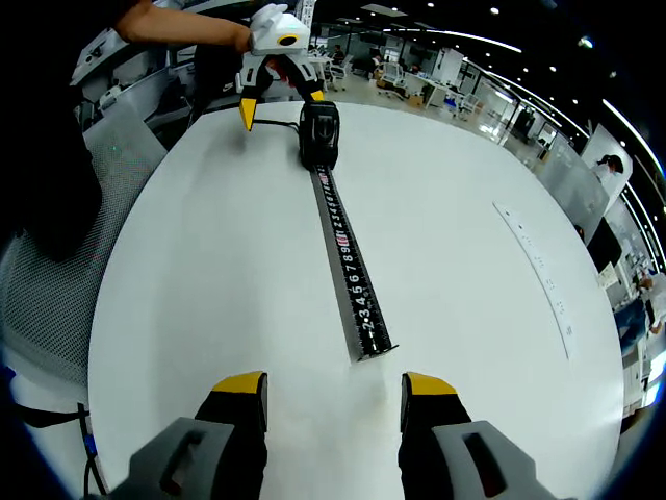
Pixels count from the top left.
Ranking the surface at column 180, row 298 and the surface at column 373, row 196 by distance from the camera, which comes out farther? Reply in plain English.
The farther one is the surface at column 373, row 196.
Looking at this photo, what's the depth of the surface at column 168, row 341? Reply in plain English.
It's roughly 131 mm from the lens.
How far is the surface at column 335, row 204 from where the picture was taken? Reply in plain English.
The camera is 222 mm from the surface at column 335, row 204.
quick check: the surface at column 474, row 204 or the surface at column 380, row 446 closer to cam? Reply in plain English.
Looks like the surface at column 380, row 446.
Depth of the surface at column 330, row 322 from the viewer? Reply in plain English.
161 mm from the camera.
